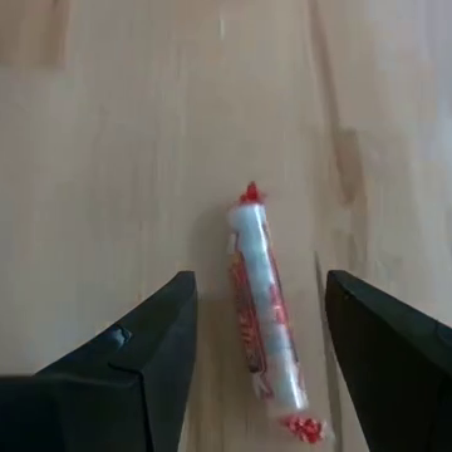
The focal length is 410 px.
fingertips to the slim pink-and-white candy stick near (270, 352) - 2.0 centimetres
